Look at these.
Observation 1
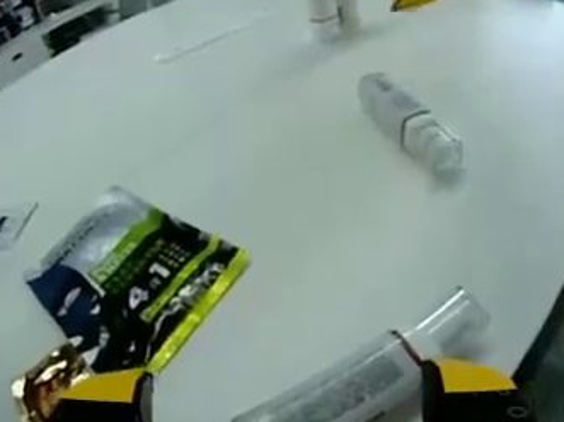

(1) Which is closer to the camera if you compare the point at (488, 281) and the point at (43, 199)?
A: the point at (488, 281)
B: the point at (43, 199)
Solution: A: the point at (488, 281)
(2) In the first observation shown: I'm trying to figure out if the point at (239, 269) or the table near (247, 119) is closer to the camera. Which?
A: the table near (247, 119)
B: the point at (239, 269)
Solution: B: the point at (239, 269)
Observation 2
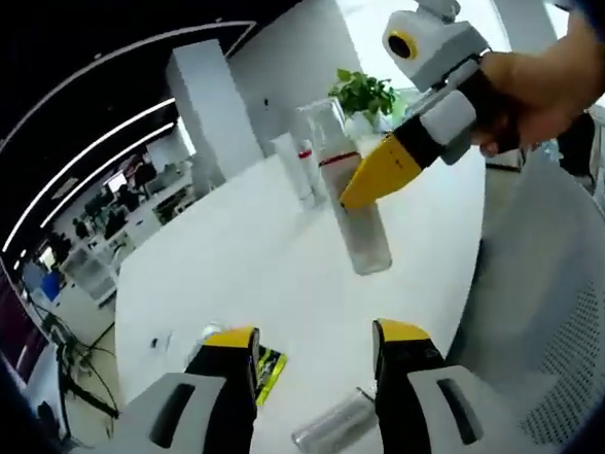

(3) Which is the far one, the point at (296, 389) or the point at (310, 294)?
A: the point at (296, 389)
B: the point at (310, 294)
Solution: B: the point at (310, 294)
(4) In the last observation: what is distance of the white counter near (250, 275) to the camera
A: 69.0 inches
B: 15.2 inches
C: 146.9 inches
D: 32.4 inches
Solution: B: 15.2 inches
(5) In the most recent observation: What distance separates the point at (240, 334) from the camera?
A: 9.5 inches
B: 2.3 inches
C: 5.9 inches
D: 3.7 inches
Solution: D: 3.7 inches
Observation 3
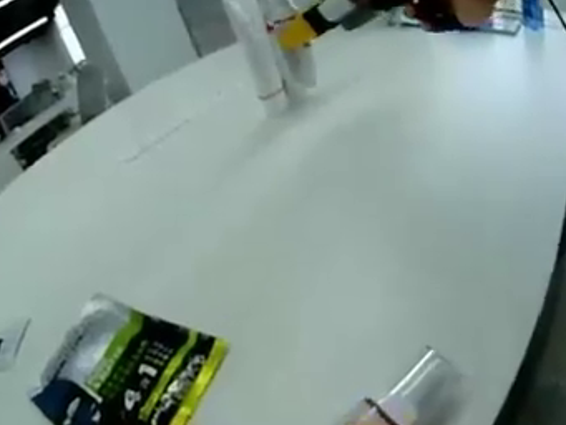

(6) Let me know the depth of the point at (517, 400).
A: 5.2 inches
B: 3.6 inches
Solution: A: 5.2 inches
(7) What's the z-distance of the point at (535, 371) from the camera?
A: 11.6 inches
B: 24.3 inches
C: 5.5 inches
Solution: C: 5.5 inches
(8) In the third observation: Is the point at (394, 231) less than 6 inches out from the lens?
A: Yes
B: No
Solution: B: No
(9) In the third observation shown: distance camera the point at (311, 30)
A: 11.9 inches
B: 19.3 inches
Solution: A: 11.9 inches
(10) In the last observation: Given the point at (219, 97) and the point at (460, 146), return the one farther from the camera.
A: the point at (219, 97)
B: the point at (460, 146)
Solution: A: the point at (219, 97)
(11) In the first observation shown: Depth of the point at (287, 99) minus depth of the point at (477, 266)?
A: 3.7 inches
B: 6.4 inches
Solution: B: 6.4 inches
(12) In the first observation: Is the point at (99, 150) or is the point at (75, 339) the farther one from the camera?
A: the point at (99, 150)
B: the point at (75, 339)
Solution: A: the point at (99, 150)
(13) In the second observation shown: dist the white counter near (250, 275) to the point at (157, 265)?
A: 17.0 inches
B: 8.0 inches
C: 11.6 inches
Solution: A: 17.0 inches
